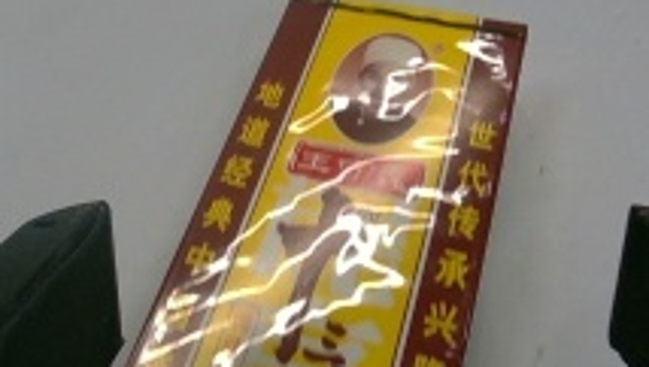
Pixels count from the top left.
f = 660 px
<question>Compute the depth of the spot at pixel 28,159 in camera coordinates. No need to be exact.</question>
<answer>175mm</answer>
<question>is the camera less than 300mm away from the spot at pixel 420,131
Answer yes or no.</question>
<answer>yes</answer>
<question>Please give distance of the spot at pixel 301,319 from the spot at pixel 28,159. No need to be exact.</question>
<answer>98mm</answer>
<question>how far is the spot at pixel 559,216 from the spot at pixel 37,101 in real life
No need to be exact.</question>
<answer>143mm</answer>
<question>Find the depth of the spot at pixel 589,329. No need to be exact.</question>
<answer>142mm</answer>
